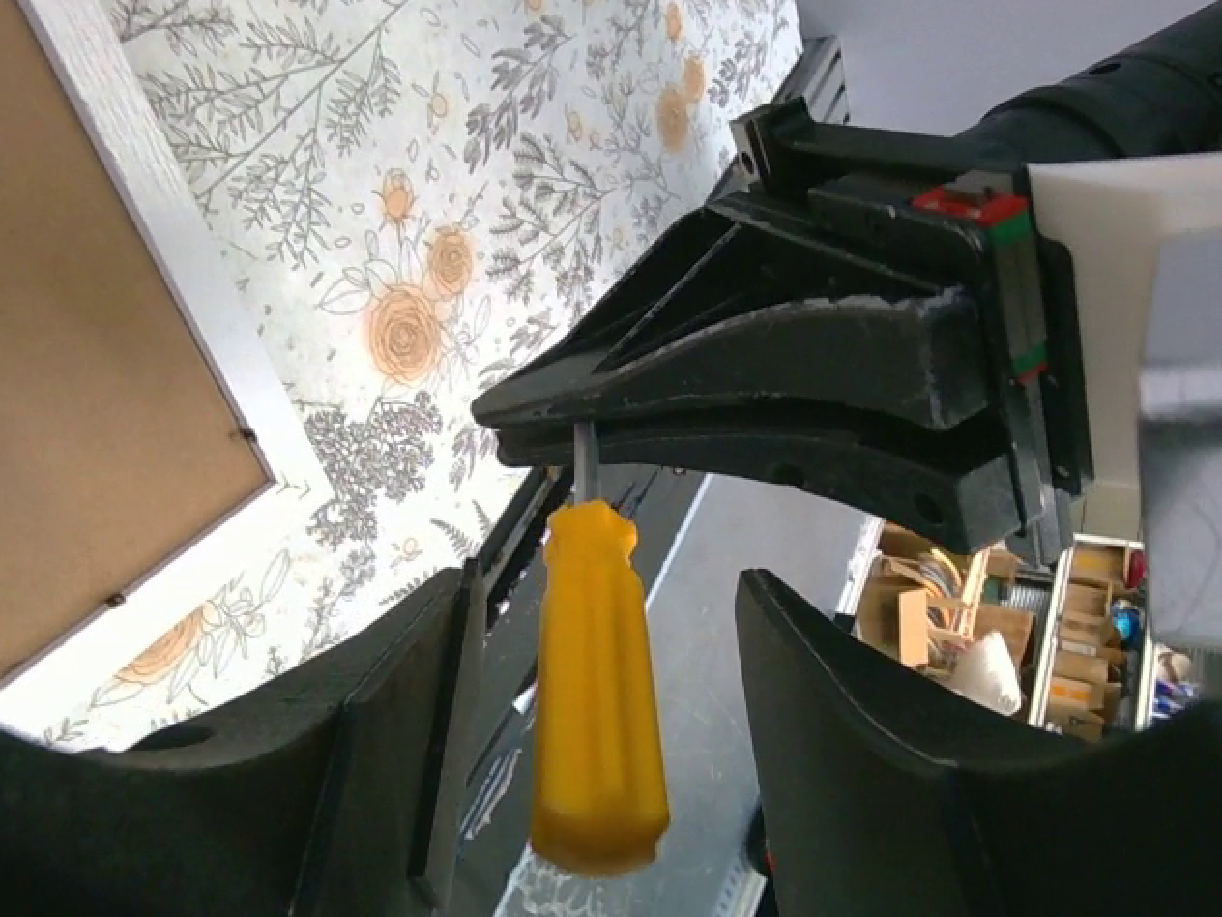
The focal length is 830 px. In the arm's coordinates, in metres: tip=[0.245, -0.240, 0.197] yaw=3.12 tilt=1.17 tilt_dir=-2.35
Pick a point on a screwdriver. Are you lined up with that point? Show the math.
Screwdriver: pixel (598, 821)
Spot straight below the gripper: (119, 491)
Gap right in the image ≈ -0.046 m (as if seen from straight overhead; perspective puts the point's pixel right of the landing spot)
Gap up in the image ≈ -0.016 m
Image right, in the arm's axes = (cos(yaw), sin(yaw)) = (cos(3.12), sin(3.12)) = (-1.000, 0.022)
Image up, in the arm's axes = (-sin(yaw), cos(yaw)) = (-0.022, -1.000)
Move = gap right × image right + gap up × image up = -0.046 × (-1.000, 0.022) + (-0.016) × (-0.022, -1.000) = (0.046, 0.015) m
New position = tip + move = (0.245, -0.240) + (0.046, 0.015) = (0.291, -0.225) m
Length of the move = √(0.046² + 0.015²) = 0.048 m
Lined up (within 0.02 m)? 0.048 ≥ 0.02, so no
